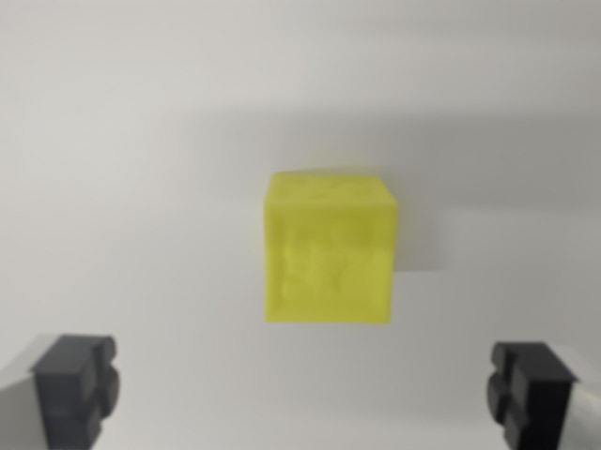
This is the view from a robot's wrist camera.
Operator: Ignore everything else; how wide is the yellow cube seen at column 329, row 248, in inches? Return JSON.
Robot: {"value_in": 2.1}
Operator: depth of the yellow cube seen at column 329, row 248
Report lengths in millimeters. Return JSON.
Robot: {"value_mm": 195}
